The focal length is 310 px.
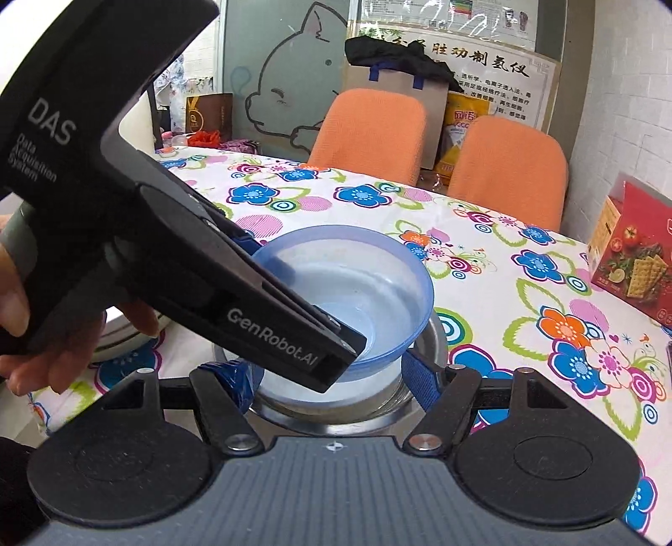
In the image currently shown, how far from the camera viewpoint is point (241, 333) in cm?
8.3

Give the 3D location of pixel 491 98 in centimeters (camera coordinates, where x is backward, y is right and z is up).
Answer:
(-107.6, 66.9, 76.0)

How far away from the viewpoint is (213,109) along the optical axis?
59.72 inches

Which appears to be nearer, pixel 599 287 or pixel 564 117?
pixel 599 287

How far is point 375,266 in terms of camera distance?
16.8 centimetres

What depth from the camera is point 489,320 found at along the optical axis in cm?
27.5

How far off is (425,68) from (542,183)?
0.617 metres

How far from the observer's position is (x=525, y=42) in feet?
2.782

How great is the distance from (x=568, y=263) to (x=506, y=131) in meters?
0.611

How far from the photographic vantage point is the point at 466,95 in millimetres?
1100

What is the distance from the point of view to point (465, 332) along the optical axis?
0.260 metres

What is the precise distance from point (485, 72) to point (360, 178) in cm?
101.9

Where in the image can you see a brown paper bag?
(402,87)

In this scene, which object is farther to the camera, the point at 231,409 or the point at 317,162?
the point at 317,162

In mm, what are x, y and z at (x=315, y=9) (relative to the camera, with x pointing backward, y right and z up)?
(-1160, -106, 1343)

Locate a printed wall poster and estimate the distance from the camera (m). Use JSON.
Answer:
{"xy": [491, 67], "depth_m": 0.994}

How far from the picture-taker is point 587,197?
823 millimetres

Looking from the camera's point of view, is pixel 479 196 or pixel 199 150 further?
pixel 479 196

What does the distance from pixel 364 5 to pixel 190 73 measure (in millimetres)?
1264
